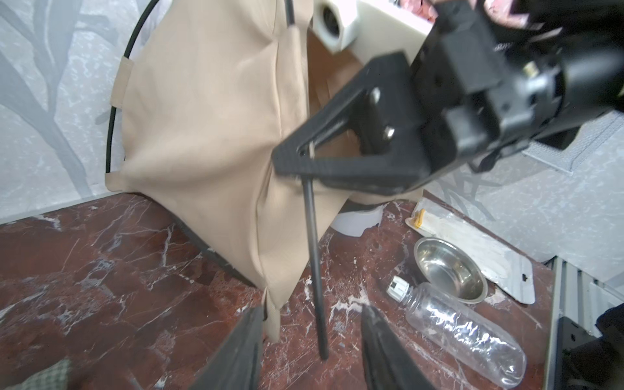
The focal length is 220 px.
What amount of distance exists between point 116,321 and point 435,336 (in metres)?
0.461

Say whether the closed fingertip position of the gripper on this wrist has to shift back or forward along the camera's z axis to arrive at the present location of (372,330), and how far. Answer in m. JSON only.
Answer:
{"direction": "back", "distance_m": 0.018}

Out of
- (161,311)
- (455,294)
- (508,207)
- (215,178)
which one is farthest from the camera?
(508,207)

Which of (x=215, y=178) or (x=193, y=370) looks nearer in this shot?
(x=215, y=178)

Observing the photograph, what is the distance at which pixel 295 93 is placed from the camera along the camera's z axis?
136 mm

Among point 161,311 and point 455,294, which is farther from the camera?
point 455,294

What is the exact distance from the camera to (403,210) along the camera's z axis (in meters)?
0.594

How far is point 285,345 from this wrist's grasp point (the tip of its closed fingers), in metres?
0.261

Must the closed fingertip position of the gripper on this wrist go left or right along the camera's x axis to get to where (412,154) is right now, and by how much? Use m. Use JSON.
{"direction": "right", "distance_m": 0.050}

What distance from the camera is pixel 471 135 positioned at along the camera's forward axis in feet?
0.284

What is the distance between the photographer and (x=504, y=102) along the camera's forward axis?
0.083m

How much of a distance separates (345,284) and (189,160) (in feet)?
1.069

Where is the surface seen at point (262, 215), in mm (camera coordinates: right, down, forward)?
(-32, 14, 149)

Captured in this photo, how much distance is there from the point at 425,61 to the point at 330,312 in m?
0.345

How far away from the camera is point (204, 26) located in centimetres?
19.3

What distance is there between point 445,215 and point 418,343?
363 mm

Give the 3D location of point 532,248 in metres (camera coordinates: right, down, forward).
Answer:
(0.614, 0.141, 0.603)

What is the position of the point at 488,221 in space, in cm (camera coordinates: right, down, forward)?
(53.7, 7.8, 66.0)

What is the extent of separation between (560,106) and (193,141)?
0.739 feet

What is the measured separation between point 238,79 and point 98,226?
16.27 inches

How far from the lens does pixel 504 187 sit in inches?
24.03

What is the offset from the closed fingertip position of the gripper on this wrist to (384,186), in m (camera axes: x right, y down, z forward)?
(0.038, -0.054, 0.019)

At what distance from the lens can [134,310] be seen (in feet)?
0.996

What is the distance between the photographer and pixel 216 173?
171 mm

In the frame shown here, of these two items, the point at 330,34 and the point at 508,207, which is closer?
the point at 330,34

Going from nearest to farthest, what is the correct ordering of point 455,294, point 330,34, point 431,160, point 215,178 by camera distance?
point 431,160
point 330,34
point 215,178
point 455,294

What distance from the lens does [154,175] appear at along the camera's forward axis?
0.216 metres
